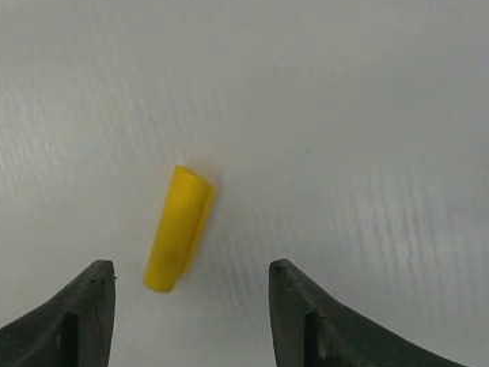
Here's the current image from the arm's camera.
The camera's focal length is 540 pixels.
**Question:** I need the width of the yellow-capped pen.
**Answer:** Around 1.4 centimetres, I'd say.

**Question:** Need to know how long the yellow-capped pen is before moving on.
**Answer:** 4.1 centimetres or so.

